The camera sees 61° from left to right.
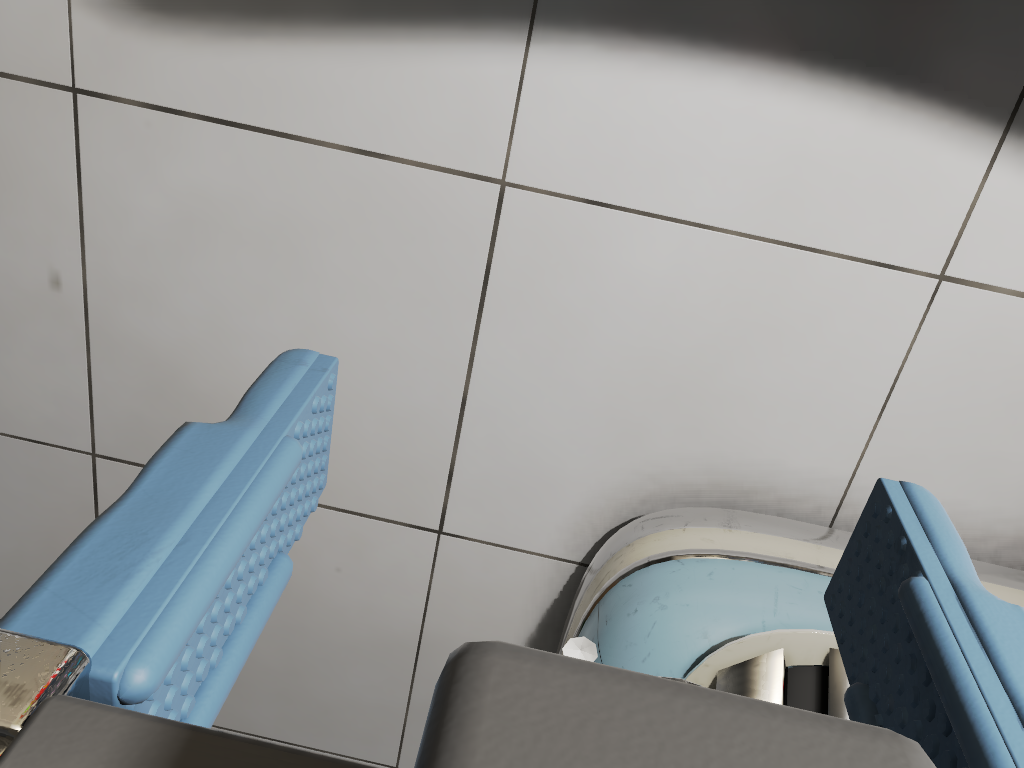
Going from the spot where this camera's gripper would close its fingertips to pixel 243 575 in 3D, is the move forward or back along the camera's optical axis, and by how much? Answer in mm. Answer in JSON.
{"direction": "back", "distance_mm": 38}

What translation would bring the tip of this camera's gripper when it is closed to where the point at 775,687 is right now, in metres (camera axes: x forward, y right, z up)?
(0.358, 0.143, -0.163)

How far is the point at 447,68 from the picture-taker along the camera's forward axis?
555mm

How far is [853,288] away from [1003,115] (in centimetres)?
13.4

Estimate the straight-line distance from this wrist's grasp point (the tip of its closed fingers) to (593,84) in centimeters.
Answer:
44.5

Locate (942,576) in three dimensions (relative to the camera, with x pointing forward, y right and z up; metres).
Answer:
(0.126, 0.063, -0.028)

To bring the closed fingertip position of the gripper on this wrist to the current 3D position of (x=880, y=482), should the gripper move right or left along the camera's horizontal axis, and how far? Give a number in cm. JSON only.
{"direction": "right", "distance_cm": 4.9}

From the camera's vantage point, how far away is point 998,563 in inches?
26.52

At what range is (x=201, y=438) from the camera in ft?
0.40

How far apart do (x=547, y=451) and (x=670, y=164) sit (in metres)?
0.24

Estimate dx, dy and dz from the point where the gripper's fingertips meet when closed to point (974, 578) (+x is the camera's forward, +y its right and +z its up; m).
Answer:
(-0.030, 0.054, -0.011)

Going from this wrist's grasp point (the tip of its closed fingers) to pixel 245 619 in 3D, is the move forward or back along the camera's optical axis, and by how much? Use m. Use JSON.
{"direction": "back", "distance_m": 0.033}

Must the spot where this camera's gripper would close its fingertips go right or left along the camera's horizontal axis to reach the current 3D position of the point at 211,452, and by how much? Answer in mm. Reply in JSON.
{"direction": "left", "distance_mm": 55}

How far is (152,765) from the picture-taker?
0.218 ft

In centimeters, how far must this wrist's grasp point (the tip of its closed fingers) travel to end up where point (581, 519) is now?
55.4

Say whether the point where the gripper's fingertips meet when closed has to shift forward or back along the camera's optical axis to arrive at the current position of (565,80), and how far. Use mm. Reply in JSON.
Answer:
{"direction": "forward", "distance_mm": 393}

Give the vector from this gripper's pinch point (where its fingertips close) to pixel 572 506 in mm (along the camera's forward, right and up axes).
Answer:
(540, 35, -81)

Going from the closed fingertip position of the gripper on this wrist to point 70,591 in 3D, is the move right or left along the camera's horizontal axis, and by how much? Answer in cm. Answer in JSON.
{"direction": "left", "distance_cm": 6.1}

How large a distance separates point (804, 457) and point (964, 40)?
0.976 ft

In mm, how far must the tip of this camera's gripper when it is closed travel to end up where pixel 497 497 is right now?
550
